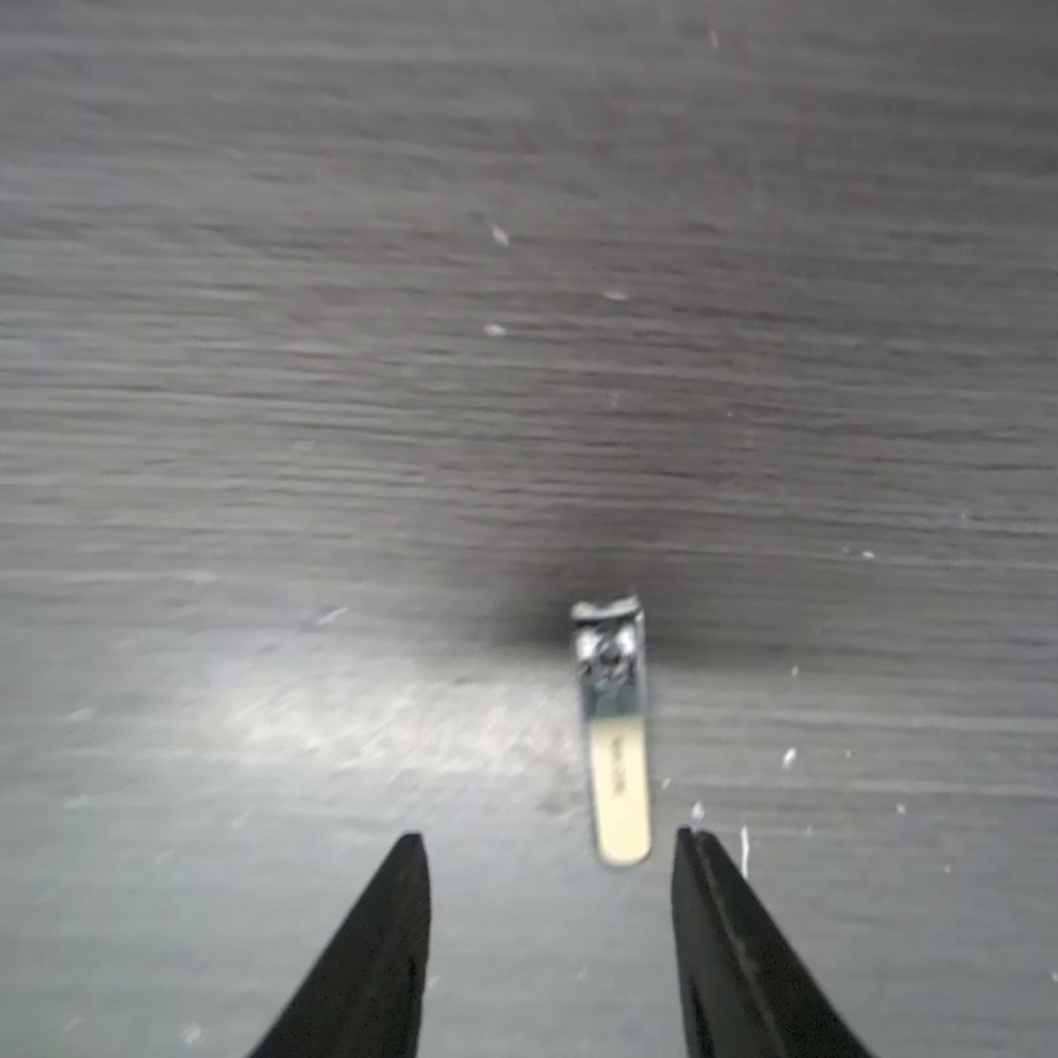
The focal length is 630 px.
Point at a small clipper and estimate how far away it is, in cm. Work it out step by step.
Position in the image: (608, 625)
Edges: (607, 603), (622, 865)
Apparent size = √((622 − 607)² + (865 − 603)²) = 262 px
True size ≈ 5.3 cm
Distance = focal length × true size ÷ apparent size = 630 × 5.3 ÷ 262 = 12.7 cm
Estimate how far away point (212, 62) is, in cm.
10.0
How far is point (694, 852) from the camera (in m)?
0.08
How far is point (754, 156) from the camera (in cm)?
10.3
